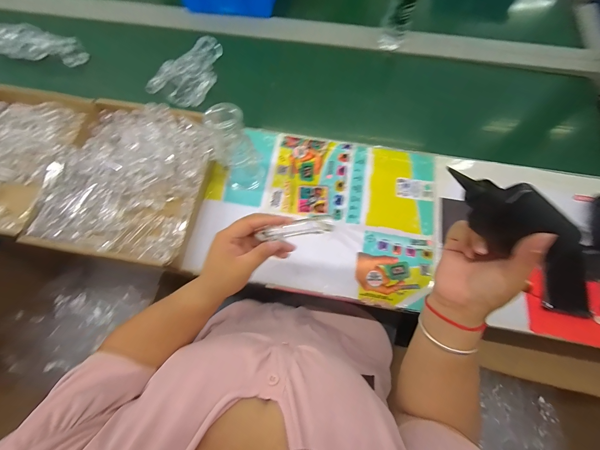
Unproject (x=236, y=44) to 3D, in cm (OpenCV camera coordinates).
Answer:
(-16.6, -47.3, 67.9)

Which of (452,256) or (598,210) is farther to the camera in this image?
(598,210)

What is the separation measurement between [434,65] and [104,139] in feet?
2.908

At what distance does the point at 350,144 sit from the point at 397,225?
20.7cm

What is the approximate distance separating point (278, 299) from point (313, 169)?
305mm

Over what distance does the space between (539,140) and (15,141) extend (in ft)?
4.310

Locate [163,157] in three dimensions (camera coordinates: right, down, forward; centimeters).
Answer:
(-26.8, -13.2, 51.1)

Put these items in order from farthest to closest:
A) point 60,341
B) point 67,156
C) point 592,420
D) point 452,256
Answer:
point 60,341
point 592,420
point 67,156
point 452,256

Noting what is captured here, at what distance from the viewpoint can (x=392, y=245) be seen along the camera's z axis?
49.6cm

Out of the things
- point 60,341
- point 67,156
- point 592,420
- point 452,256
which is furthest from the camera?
point 60,341

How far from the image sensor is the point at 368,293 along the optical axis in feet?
1.539

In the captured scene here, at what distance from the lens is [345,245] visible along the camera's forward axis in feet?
1.674

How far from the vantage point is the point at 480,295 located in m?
0.262

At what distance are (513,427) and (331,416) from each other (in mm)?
736

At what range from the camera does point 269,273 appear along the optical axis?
0.509m

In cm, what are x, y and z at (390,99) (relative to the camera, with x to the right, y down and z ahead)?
(30.9, -42.9, 88.6)

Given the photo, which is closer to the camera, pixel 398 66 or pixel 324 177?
pixel 324 177

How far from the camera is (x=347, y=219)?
51.6 centimetres

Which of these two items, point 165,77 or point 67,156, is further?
point 165,77

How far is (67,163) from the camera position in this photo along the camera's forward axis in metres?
0.484

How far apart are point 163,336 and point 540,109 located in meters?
1.055

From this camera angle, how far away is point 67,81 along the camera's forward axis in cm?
75.4

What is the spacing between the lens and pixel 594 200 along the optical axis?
504 mm
